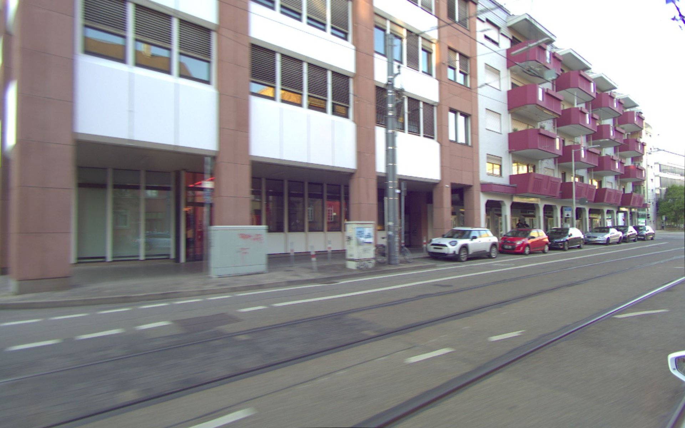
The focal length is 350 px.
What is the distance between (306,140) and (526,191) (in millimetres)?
16440

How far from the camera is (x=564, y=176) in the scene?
3002 cm

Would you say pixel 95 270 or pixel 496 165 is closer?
pixel 95 270

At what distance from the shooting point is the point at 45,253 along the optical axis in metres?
8.66

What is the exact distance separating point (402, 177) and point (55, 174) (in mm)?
13368

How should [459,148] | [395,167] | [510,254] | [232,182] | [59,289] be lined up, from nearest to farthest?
[59,289] < [232,182] < [395,167] < [510,254] < [459,148]

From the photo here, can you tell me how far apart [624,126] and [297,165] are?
137ft

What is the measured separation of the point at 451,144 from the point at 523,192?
7998 millimetres

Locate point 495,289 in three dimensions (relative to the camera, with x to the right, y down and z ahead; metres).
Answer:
(3.57, 1.67, 8.36)

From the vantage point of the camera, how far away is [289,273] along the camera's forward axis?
11.4 metres

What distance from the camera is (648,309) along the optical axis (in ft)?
20.0

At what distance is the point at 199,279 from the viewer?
1015 centimetres

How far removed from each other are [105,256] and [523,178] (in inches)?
906

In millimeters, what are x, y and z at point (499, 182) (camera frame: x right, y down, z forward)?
(9652, -2050, 21988)

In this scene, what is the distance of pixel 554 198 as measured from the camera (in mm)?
28558

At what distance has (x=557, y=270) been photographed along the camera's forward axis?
38.0 feet

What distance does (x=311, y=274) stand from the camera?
37.1ft

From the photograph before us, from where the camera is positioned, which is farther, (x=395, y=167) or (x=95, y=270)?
(x=395, y=167)

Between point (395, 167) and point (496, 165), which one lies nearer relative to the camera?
point (395, 167)

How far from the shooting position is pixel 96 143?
9822 millimetres

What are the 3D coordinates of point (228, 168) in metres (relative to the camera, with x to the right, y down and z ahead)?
(-3.87, -1.51, 11.63)

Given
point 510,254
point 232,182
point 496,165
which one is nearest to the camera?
point 232,182

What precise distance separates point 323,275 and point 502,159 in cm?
1740
